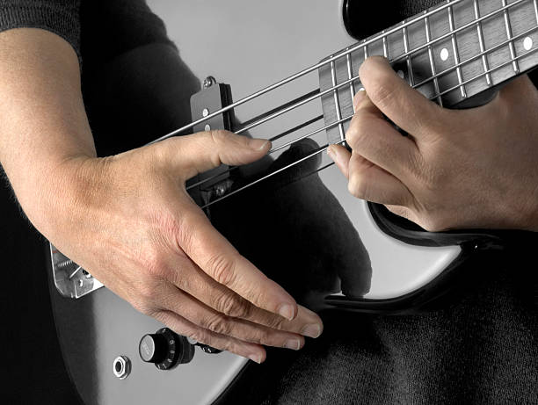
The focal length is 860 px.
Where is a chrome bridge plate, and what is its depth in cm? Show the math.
Location: (71, 276)
Opposite edges: (48, 243), (89, 292)
Size in pixels = sqrt((89 - 48)^2 + (292 - 243)^2) = 64 px
True size ≈ 4.2 cm
Depth = focal length * true size / size in pixels = 860 * 4.2 / 64 = 56.4 cm
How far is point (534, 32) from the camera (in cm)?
35.9
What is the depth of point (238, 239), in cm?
47.7
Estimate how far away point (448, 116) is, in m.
0.375
